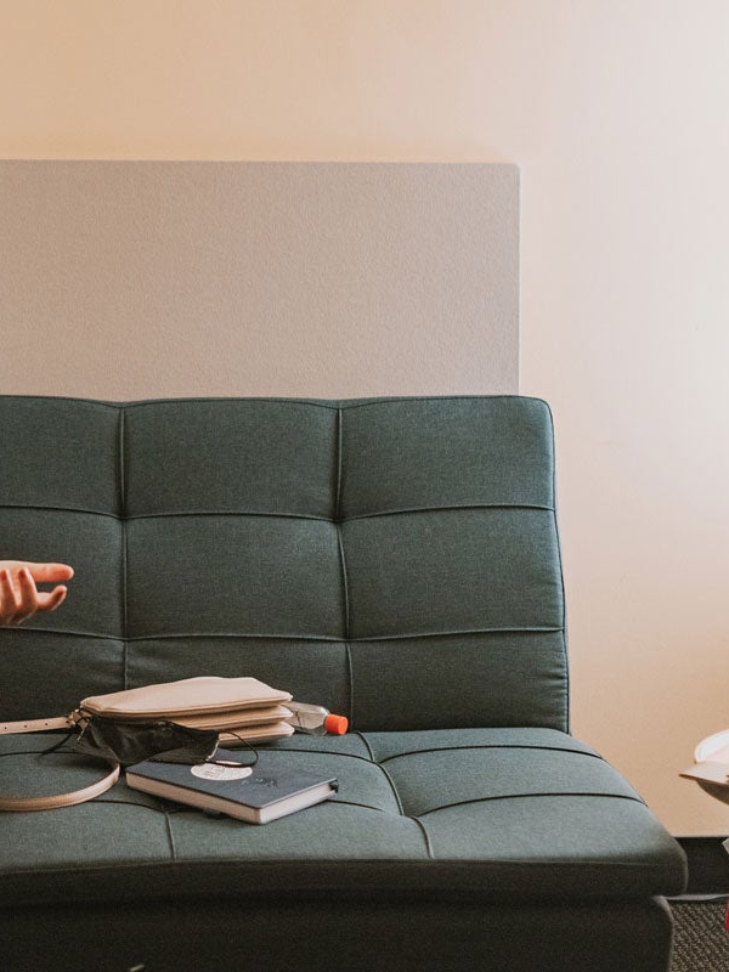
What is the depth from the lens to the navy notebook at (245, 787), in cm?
172.4
